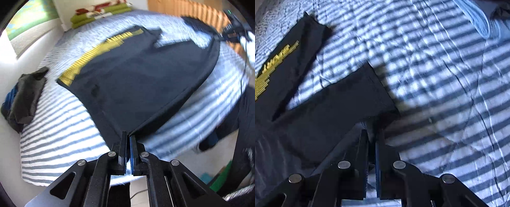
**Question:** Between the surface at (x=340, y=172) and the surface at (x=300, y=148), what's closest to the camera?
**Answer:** surface at (x=340, y=172)

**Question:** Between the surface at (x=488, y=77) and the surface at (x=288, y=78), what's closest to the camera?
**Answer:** surface at (x=488, y=77)

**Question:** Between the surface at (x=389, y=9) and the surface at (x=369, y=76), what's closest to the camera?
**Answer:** surface at (x=369, y=76)

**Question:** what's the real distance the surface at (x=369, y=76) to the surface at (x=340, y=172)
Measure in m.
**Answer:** 0.180

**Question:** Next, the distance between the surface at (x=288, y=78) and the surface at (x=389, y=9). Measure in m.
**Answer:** 0.266

